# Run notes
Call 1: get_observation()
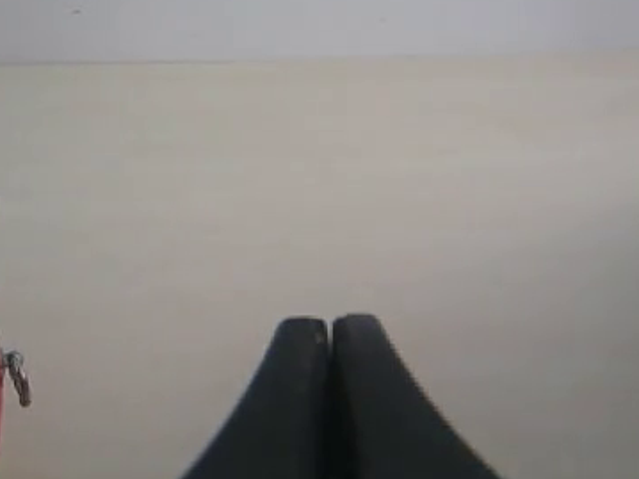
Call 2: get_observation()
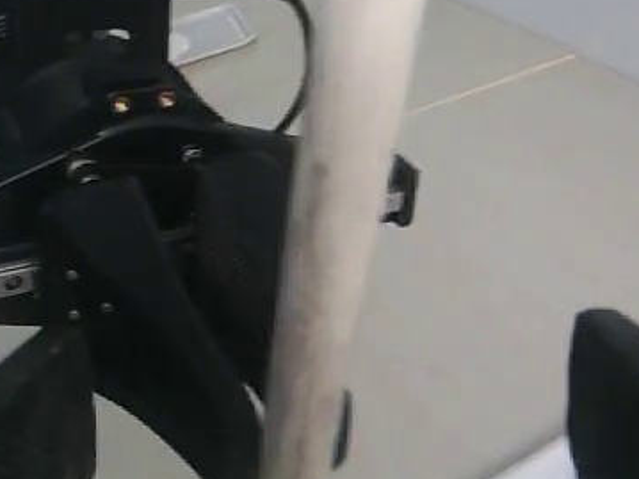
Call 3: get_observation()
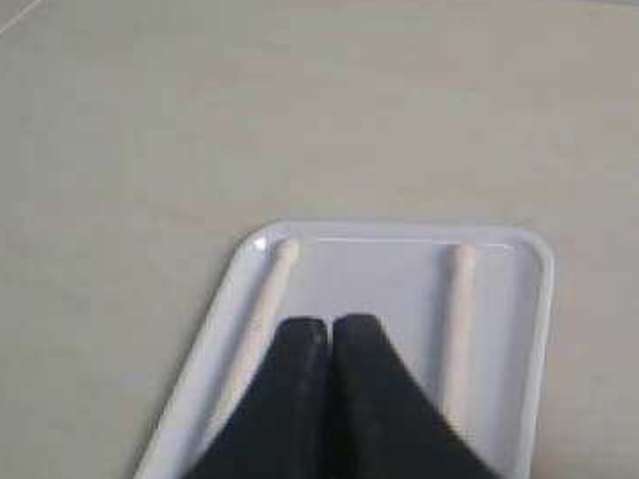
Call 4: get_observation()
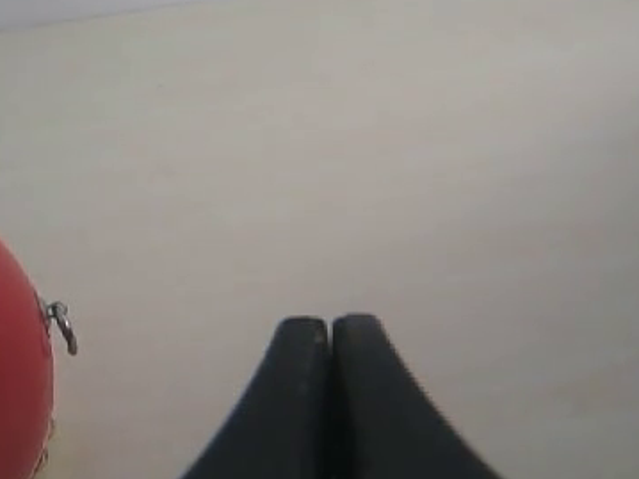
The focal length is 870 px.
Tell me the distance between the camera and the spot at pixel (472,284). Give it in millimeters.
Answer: 392 millimeters.
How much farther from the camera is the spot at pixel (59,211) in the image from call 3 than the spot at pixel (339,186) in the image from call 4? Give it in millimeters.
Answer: 183 millimeters.
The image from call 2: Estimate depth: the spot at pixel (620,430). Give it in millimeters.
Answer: 105 millimeters.
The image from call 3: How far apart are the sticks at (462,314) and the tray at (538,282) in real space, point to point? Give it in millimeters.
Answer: 45 millimeters.
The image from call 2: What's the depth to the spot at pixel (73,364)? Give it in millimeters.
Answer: 113 millimeters.
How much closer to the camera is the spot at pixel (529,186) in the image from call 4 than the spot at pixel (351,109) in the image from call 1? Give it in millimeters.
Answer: 176 millimeters.
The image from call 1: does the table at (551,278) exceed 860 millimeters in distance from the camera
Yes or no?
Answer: No.
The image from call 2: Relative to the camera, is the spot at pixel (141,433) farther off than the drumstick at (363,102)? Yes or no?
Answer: Yes.
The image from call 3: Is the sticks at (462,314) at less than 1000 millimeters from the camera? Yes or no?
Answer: Yes.
